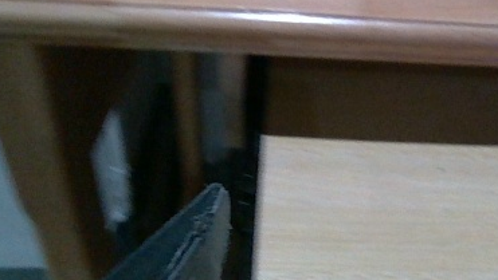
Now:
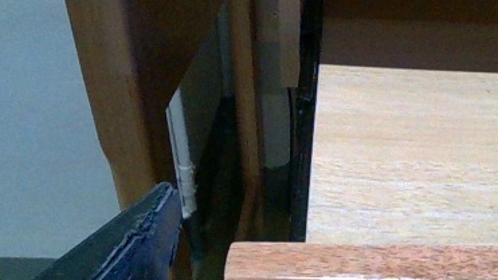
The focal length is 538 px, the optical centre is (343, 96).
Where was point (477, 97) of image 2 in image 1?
[430, 178]
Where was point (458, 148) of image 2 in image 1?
[410, 251]
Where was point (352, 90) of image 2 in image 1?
[299, 172]
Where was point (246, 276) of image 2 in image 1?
out of view
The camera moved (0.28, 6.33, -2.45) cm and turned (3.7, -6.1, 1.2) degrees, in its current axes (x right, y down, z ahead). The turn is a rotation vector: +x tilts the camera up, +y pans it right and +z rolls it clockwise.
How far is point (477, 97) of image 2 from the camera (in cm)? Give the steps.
In image 1: (430, 178)
Lens distortion: small
Without the rotation = (430, 178) rotated by (-3.7, 6.1, -1.2) degrees = (494, 214)
Parallax in y = 214 - 97 = 117 px
Pixels from centre = 214 - 96 = 118 px
Depth = (focal length * move down - pixels from centre * move ahead) / parallax = (538 * 6.33 - 118 * (-2.45)) / 117 = (3405.54 - (-289.1)) / 117 = 3694.64 / 117 = 31.6 cm
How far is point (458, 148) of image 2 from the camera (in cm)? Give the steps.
In image 1: (410, 251)
Lens distortion: small
Without the rotation = (410, 251) rotated by (-3.7, 6.1, -1.2) degrees = (475, 291)
Parallax in y = 291 - 148 = 143 px
Pixels from centre = 291 - 96 = 195 px
Depth = (focal length * move down - pixels from centre * move ahead) / parallax = (538 * 6.33 - 195 * (-2.45)) / 143 = (3405.54 - (-477.75)) / 143 = 3883.29 / 143 = 27.2 cm
